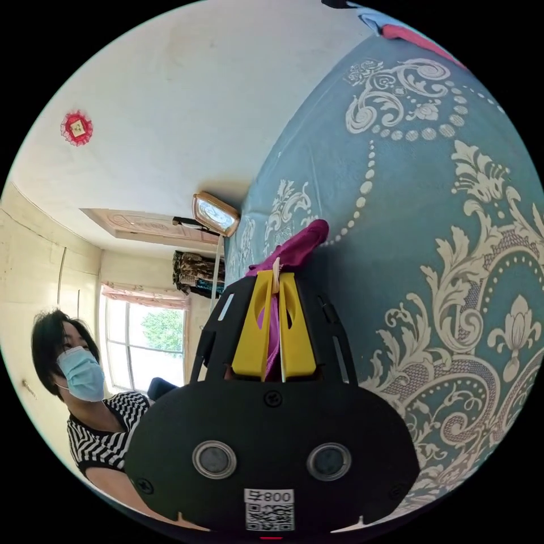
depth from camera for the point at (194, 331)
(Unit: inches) 131.2 inches
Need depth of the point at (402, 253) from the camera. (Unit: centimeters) 14.2 centimeters
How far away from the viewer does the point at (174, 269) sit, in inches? 102.2 inches
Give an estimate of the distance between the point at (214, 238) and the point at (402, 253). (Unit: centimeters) 243.0 centimeters
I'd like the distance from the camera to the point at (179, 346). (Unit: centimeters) 329.7 centimeters
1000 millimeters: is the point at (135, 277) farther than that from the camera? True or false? true
